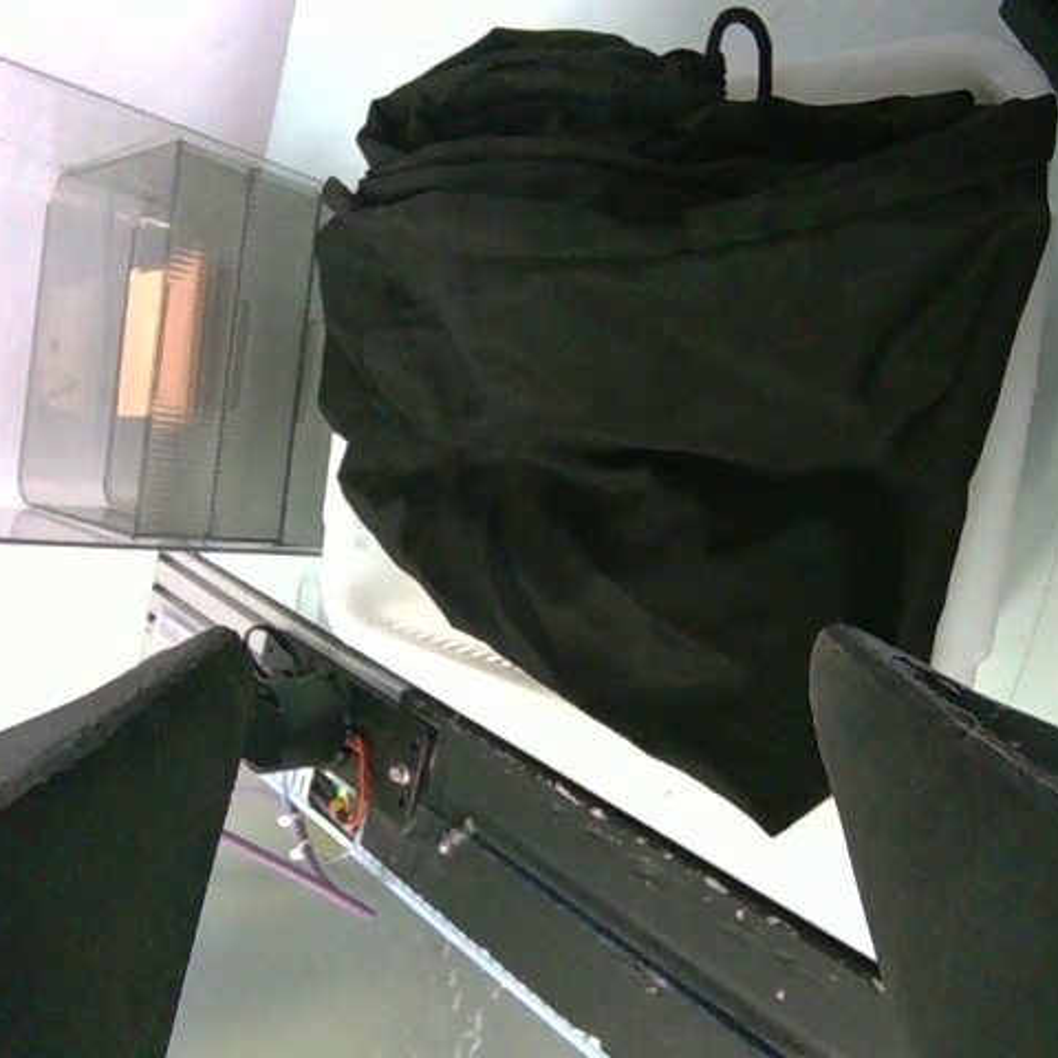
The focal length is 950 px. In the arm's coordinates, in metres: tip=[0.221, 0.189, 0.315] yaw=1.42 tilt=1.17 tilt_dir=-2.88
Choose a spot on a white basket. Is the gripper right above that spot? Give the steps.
White basket: at (999, 552)
Spot straight below the gripper: (986, 638)
Offset right in the picture ≈ 0.007 m
Offset up in the picture ≈ 0.027 m
Picture right, in the arm's axes = (cos(yaw), sin(yaw)) = (cos(1.42), sin(1.42)) = (0.150, 0.989)
Picture up, in the arm's axes = (-sin(yaw), cos(yaw)) = (-0.989, 0.150)
Move = offset right * picture right + offset up * picture up = 0.007 * (0.150, 0.989) + 0.027 * (-0.989, 0.150) = (-0.026, 0.011) m
Goal = tip + move = (0.221, 0.189) + (-0.026, 0.011) = (0.195, 0.200) m
Distance to move = sqrt((-0.026)^2 + 0.011^2) = 0.028 m
Lined up (within 0.02 m)? 0.028 >= 0.02, so no
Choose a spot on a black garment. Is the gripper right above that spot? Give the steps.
Black garment: at (693, 375)
Spot straight below the gripper: (986, 638)
Offset right in the picture ≈ -0.073 m
Offset up in the picture ≈ 0.090 m
Picture right, in the arm's axes = (cos(yaw), sin(yaw)) = (cos(1.42), sin(1.42)) = (0.150, 0.989)
Picture up, in the arm's axes = (-sin(yaw), cos(yaw)) = (-0.989, 0.150)
Move = offset right * picture right + offset up * picture up = -0.073 * (0.150, 0.989) + 0.090 * (-0.989, 0.150) = (-0.100, -0.059) m
Goal = tip + move = (0.221, 0.189) + (-0.100, -0.059) = (0.121, 0.130) m
Distance to move = sqrt((-0.100)^2 + (-0.059)^2) = 0.116 m
Lined up (within 0.02 m)? 0.116 >= 0.02, so no
